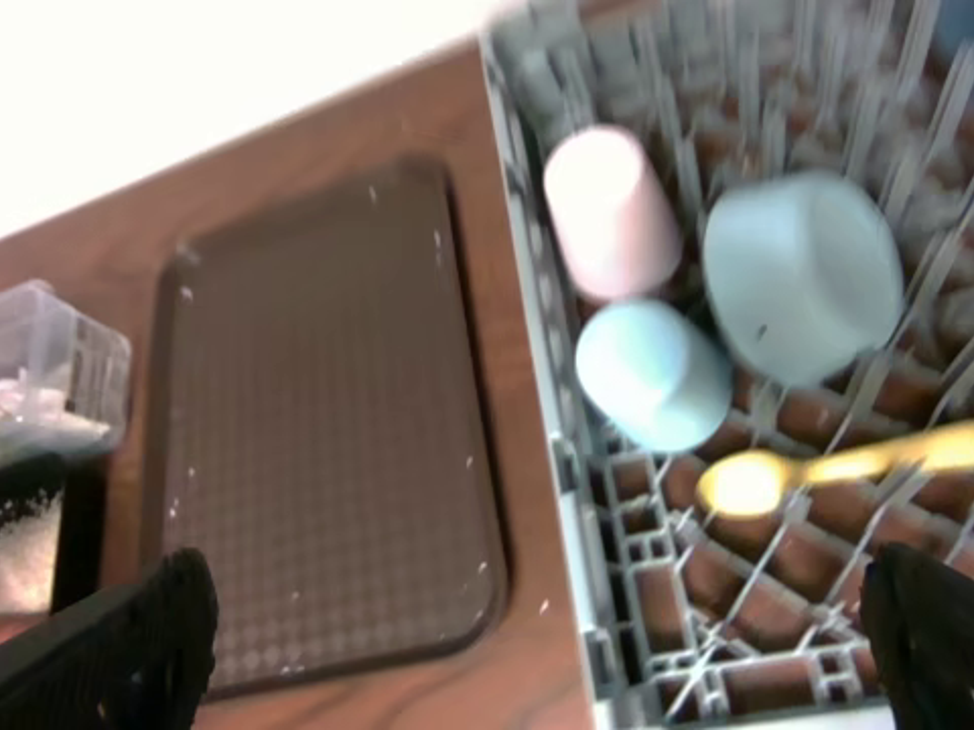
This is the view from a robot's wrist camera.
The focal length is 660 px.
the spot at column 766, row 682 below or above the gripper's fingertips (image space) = below
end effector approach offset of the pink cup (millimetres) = 281
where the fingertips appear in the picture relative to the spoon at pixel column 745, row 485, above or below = below
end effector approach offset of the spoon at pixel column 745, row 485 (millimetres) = 232
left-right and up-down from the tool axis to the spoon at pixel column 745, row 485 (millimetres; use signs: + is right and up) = (120, -142)
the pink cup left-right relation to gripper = right
